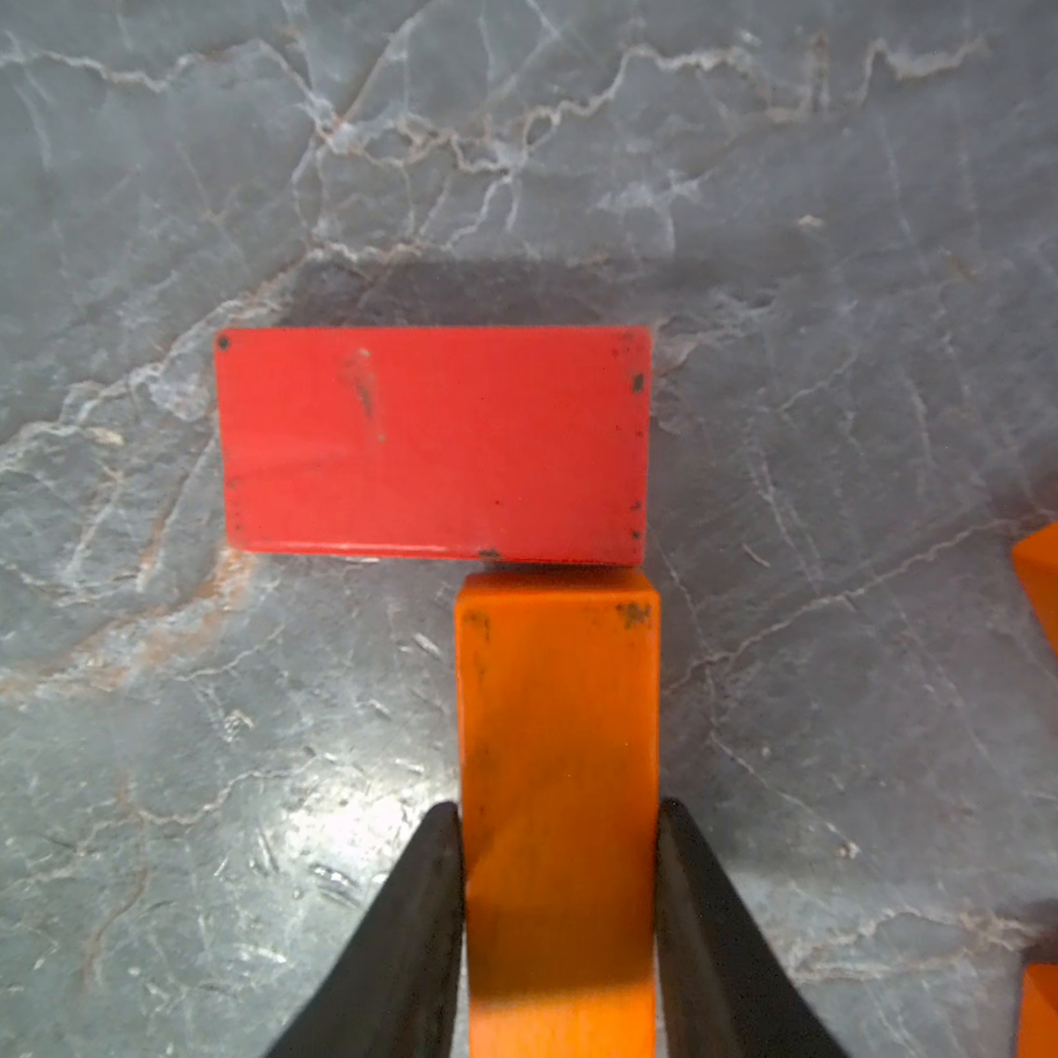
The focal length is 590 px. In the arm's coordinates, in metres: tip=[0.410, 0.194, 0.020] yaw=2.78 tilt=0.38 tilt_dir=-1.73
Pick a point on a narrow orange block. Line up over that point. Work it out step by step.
Narrow orange block: pixel (556, 696)
Going straight down, the gripper lands at: (565, 850)
Offset right in the picture ≈ -0.001 m
Offset up in the picture ≈ 0.028 m
Picture right, in the arm's axes = (cos(yaw), sin(yaw)) = (cos(2.78), sin(2.78)) = (-0.935, 0.354)
Picture up, in the arm's axes = (-sin(yaw), cos(yaw)) = (-0.354, -0.935)
Move = offset right · picture right + offset up · picture up = -0.001 · (-0.935, 0.354) + 0.028 · (-0.354, -0.935) = (-0.009, -0.027) m
New position = tip + move = (0.410, 0.194) + (-0.009, -0.027) = (0.401, 0.167) m
Length of the move = √((-0.009)² + (-0.027)²) = 0.028 m
Already lined up (within 0.02 m)? 0.028 ≥ 0.02, so no
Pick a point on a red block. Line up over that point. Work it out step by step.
Red block: pixel (433, 444)
Going straight down, the gripper lands at: (565, 850)
Offset right in the picture ≈ -0.019 m
Offset up in the picture ≈ 0.060 m
Picture right, in the arm's axes = (cos(yaw), sin(yaw)) = (cos(2.78), sin(2.78)) = (-0.935, 0.354)
Picture up, in the arm's axes = (-sin(yaw), cos(yaw)) = (-0.354, -0.935)
Move = offset right · picture right + offset up · picture up = -0.019 · (-0.935, 0.354) + 0.060 · (-0.354, -0.935) = (-0.003, -0.063) m
New position = tip + move = (0.410, 0.194) + (-0.003, -0.063) = (0.407, 0.131) m
Length of the move = √((-0.003)² + (-0.063)²) = 0.063 m
Already lined up (within 0.02 m)? 0.063 ≥ 0.02, so no
